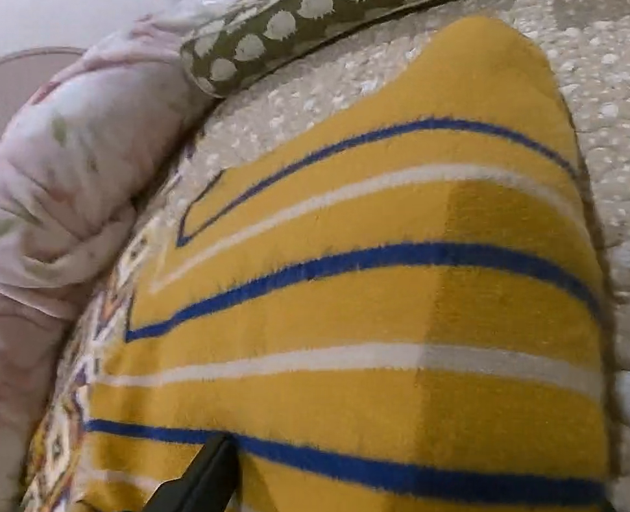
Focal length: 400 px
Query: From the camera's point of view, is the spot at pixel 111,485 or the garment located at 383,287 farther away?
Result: the spot at pixel 111,485
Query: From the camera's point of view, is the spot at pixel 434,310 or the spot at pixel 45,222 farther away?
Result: the spot at pixel 45,222
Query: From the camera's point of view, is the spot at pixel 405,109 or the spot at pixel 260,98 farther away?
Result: the spot at pixel 260,98
